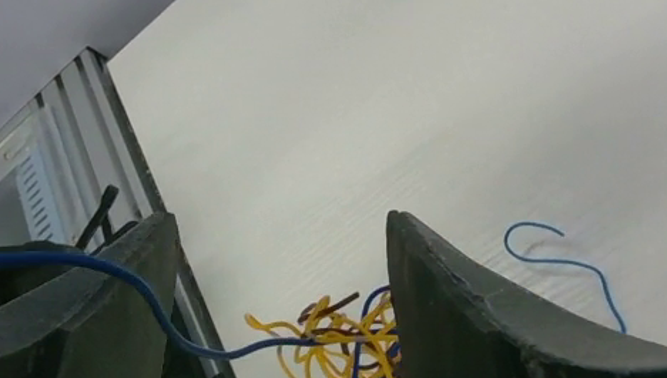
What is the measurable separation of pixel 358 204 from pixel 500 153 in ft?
0.322

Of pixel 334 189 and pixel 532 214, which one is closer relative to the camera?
pixel 532 214

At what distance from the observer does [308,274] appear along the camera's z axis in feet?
1.389

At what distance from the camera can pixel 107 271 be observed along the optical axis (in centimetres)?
10.1

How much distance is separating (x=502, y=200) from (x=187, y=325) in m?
0.238

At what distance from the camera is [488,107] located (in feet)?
1.314

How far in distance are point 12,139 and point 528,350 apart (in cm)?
65.0

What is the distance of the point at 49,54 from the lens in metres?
0.589

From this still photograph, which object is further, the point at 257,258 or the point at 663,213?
the point at 257,258

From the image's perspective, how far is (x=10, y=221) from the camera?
57.5 centimetres

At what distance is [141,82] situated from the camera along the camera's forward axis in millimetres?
550

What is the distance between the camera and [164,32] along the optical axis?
55.7 cm

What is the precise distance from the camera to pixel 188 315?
452mm

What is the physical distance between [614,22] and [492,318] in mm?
351

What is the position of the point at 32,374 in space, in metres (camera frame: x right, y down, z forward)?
(-0.032, 0.020, 0.064)

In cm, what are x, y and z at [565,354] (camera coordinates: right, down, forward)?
(2.4, 1.7, 6.8)

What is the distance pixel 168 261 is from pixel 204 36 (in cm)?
43.1

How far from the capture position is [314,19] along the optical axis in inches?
19.00

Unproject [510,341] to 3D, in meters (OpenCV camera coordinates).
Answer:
(0.021, 0.018, 0.075)

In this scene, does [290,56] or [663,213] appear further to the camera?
[290,56]

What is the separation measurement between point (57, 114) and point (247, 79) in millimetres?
225

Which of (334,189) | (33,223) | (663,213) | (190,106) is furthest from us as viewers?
(33,223)

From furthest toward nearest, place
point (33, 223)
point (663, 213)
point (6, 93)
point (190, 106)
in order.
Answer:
1. point (6, 93)
2. point (33, 223)
3. point (190, 106)
4. point (663, 213)
